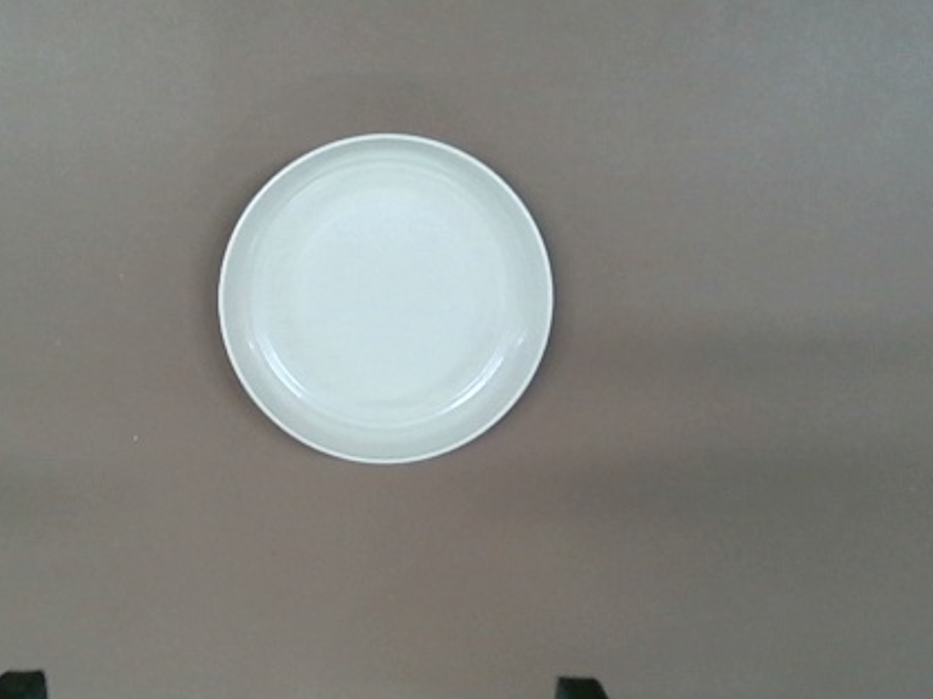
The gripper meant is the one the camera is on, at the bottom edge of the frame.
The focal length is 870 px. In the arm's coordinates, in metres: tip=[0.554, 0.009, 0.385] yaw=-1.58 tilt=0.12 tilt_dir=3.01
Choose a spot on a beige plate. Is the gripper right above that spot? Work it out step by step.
Beige plate: pixel (386, 299)
Spot straight below the gripper: (350, 339)
Error right in the image ≈ 0.022 m
Error up in the image ≈ 0.024 m
Image right, in the arm's axes = (cos(yaw), sin(yaw)) = (cos(-1.58), sin(-1.58)) = (-0.009, -1.000)
Image up, in the arm's axes = (-sin(yaw), cos(yaw)) = (1.000, -0.009)
Move = error right × image right + error up × image up = 0.022 × (-0.009, -1.000) + 0.024 × (1.000, -0.009) = (0.024, -0.022) m
New position = tip + move = (0.554, 0.009) + (0.024, -0.022) = (0.578, -0.013) m
Distance to move = √(0.024² + (-0.022)²) = 0.033 m
Lined up (within 0.02 m)? 0.033 ≥ 0.02, so no
